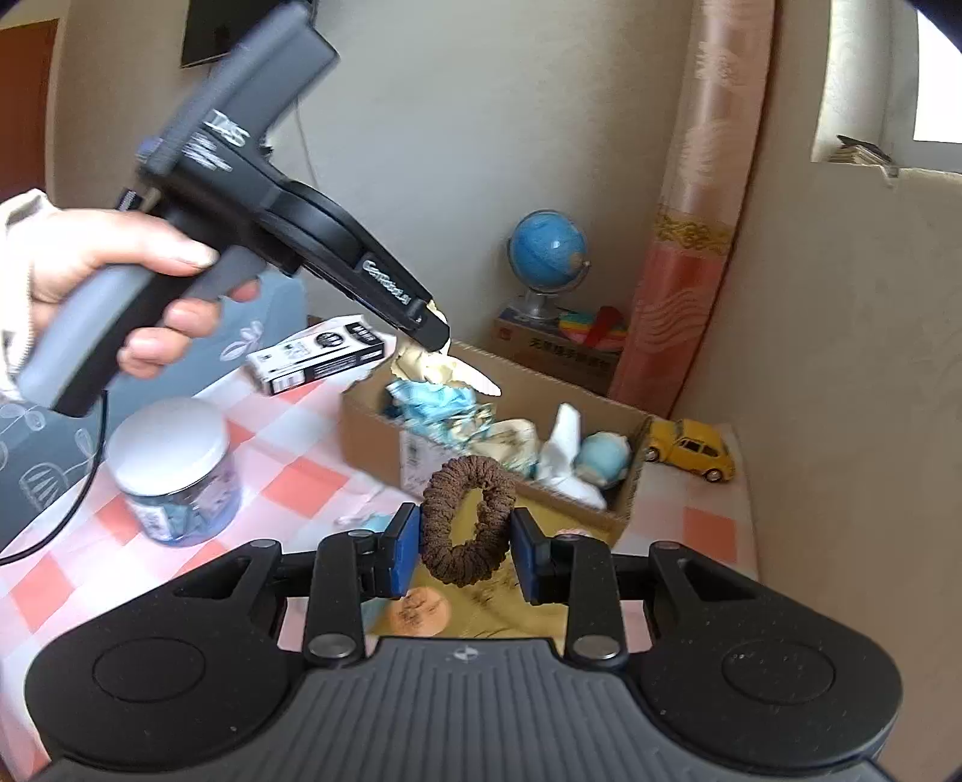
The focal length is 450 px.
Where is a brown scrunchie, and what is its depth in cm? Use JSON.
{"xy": [466, 563], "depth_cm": 12.6}
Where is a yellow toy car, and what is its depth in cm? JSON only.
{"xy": [692, 446], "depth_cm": 41.4}
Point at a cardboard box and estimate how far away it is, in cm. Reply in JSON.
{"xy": [379, 446], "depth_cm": 33.6}
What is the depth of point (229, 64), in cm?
9.8
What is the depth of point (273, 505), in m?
0.325
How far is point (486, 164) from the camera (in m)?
1.144
